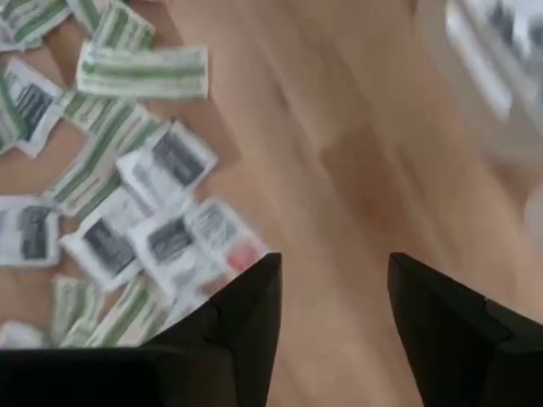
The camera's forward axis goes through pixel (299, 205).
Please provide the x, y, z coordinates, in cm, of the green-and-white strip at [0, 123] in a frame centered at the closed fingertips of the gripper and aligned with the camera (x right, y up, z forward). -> -22.2, 7.5, 14.3
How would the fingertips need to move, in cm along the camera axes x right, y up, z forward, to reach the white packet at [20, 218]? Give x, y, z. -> -20.6, 0.9, 14.0
